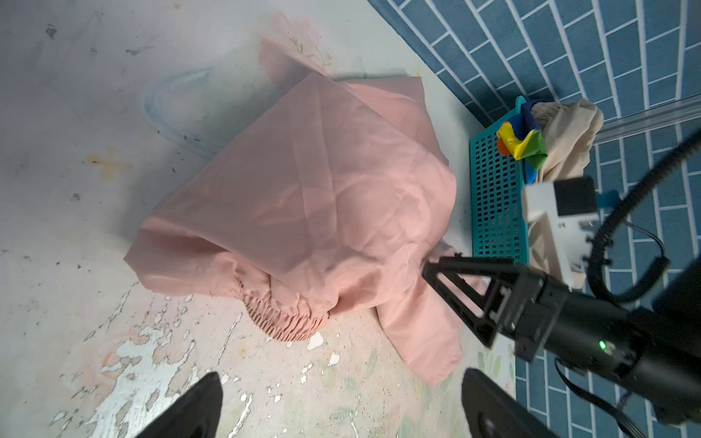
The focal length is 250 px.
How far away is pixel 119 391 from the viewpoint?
17.4cm

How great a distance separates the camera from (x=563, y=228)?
0.208 m

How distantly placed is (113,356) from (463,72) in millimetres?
671

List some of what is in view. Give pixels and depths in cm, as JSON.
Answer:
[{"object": "teal basket", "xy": [497, 197], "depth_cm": 48.4}, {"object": "rainbow-striped shorts", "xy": [521, 146], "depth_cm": 40.4}]

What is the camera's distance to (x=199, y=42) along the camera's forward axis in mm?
223

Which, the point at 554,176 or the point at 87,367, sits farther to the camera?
the point at 554,176

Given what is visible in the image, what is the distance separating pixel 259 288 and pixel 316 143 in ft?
0.387

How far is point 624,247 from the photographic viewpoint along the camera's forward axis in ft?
1.892

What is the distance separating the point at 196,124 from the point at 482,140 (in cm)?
54.8

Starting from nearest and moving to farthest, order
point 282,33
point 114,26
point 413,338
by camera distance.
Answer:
point 114,26
point 282,33
point 413,338

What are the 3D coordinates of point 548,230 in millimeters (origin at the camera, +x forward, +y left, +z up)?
(214, -181, 6)

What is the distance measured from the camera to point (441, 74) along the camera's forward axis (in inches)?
20.51

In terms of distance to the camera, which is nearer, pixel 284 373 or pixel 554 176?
pixel 284 373

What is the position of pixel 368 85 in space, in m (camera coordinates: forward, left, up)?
(0.340, -0.038, 0.197)

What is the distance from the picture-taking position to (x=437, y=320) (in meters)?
0.340

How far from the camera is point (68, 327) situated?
161 mm

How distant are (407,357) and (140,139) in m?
0.382

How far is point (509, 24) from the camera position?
0.418 m
